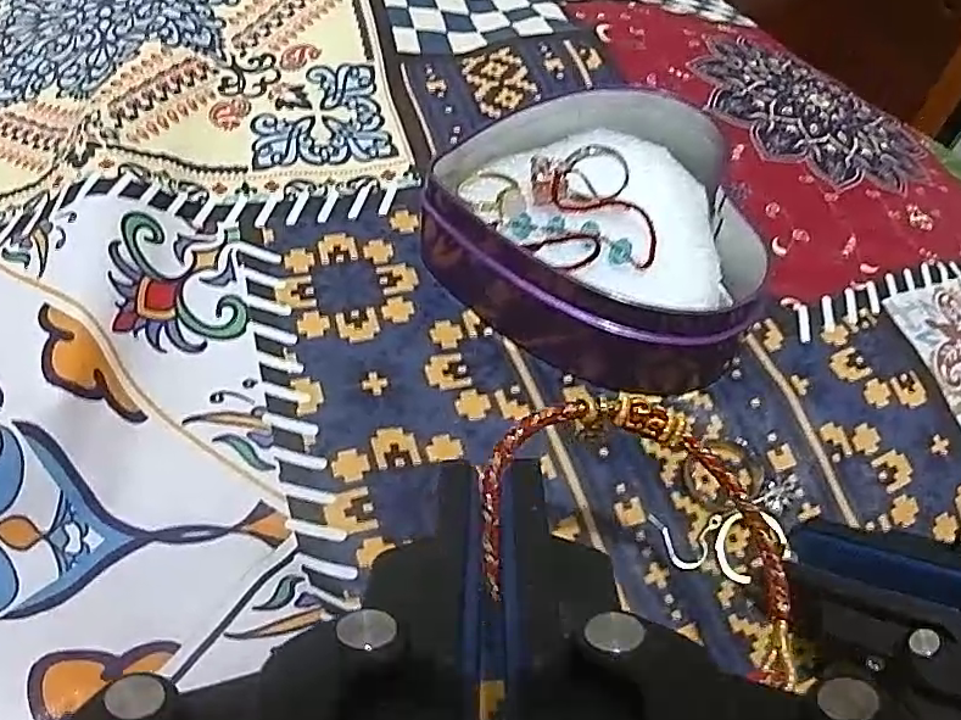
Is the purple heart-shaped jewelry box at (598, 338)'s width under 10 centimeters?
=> Yes
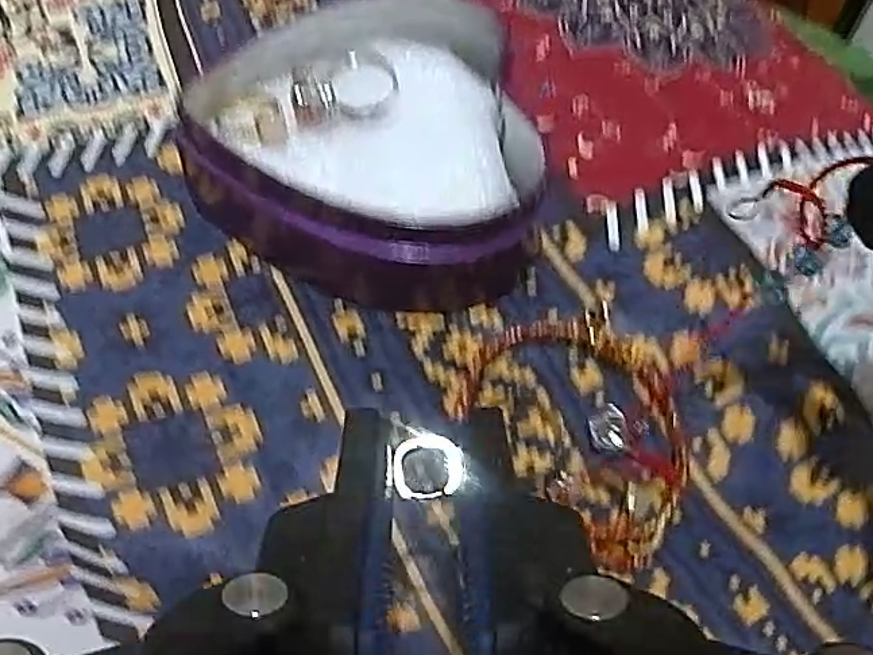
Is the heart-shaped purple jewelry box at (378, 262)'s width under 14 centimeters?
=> Yes
